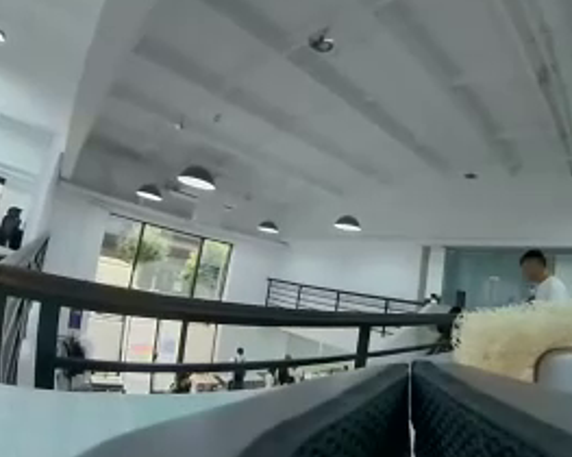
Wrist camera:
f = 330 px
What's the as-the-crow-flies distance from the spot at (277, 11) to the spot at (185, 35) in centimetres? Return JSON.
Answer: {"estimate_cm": 128}
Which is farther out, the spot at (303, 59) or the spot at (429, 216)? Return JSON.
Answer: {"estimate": "spot at (429, 216)"}
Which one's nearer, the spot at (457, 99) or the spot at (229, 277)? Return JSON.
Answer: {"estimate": "spot at (457, 99)"}
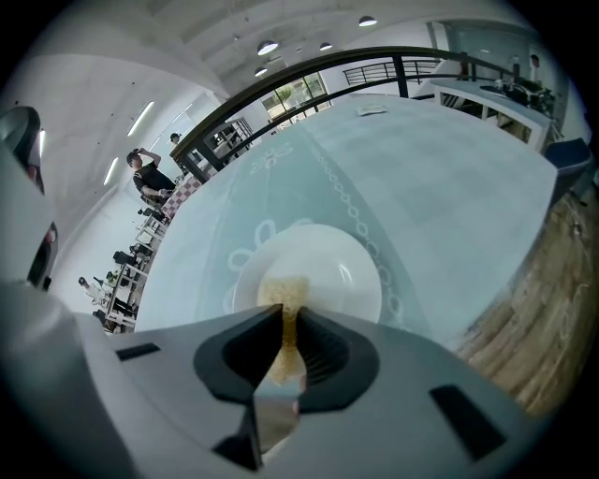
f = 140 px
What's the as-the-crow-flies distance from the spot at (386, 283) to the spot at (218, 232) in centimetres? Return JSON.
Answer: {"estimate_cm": 30}
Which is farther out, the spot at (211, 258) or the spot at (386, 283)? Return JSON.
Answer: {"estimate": "spot at (211, 258)"}
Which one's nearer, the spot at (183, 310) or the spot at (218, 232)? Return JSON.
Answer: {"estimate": "spot at (183, 310)"}
